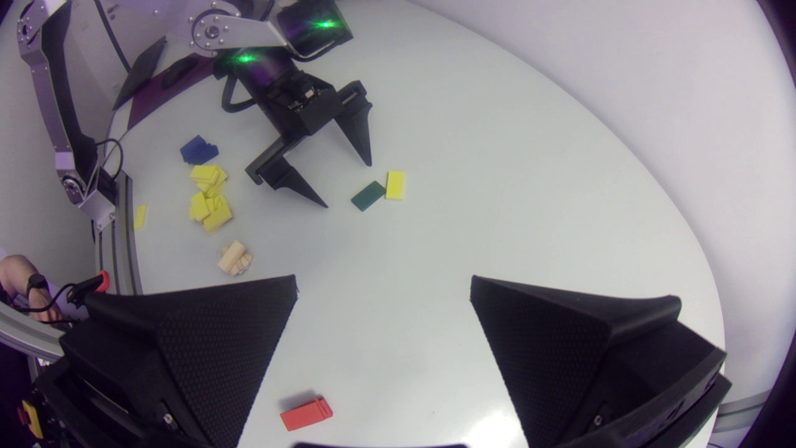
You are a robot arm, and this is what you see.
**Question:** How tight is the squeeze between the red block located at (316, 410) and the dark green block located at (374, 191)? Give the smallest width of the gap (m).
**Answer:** 0.22

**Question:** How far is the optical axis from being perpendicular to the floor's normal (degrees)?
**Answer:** 63

